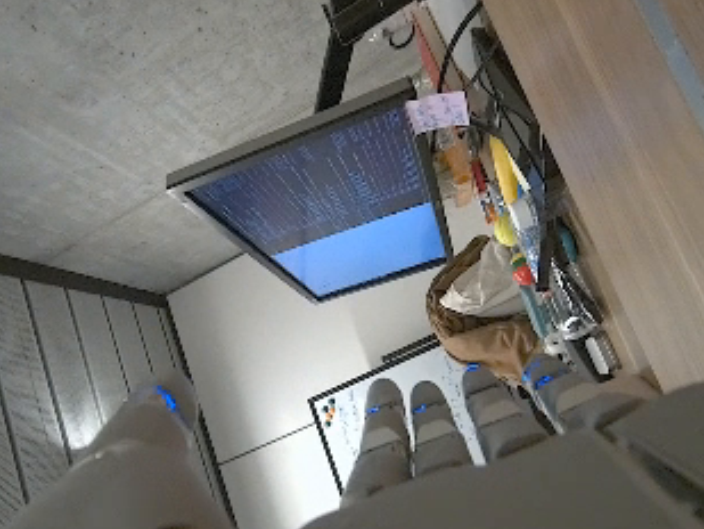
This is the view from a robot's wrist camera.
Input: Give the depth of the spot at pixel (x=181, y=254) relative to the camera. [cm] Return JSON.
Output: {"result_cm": 230.6}
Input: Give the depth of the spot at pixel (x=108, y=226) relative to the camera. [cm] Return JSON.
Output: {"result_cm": 191.0}
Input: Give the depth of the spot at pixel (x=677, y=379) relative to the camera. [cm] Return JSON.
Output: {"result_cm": 42.9}
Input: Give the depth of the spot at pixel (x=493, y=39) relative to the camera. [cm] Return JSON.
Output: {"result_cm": 75.8}
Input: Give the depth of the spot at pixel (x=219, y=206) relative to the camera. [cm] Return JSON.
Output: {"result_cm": 80.3}
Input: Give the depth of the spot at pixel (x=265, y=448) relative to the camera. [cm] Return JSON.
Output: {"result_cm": 233.2}
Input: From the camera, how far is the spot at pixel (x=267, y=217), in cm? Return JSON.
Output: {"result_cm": 86.7}
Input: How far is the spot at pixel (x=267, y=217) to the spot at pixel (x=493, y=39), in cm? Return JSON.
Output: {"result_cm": 41.5}
